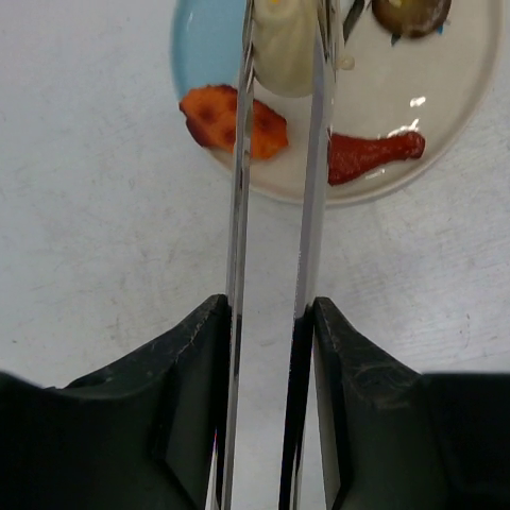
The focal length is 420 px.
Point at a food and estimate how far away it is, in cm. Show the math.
Location: (405, 18)
Endpoints: (376, 19), (445, 19)
Size in the image = 445 − 376 = 69 px
True size ≈ 4.0 cm
Depth = focal length × true size ÷ size in the image = 420 × 4.0 ÷ 69 = 24.3 cm
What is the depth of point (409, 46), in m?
0.253
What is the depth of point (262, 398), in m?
0.298
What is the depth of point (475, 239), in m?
0.258
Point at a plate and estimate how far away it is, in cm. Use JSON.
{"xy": [426, 84], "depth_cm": 25.2}
